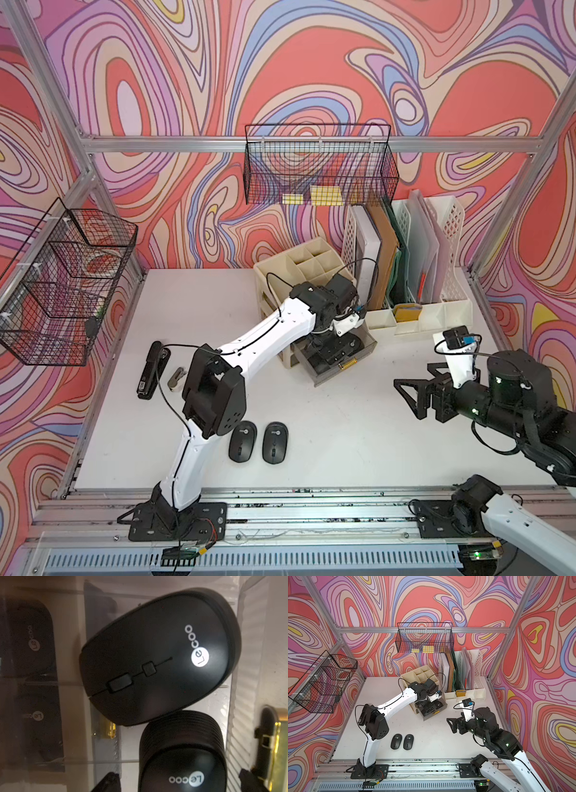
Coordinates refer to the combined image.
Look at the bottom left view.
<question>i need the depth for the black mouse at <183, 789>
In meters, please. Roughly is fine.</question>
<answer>Its depth is about 0.10 m.</answer>
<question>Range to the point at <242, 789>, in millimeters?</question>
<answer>81 mm or so.</answer>
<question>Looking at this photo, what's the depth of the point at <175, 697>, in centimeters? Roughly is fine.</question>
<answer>Approximately 10 cm.</answer>
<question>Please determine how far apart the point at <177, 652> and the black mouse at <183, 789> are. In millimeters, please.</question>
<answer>Looks like 75 mm.</answer>
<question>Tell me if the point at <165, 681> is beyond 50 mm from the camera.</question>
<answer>Yep.</answer>
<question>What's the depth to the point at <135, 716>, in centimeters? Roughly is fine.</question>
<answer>The camera is 11 cm from the point at <135, 716>.</answer>
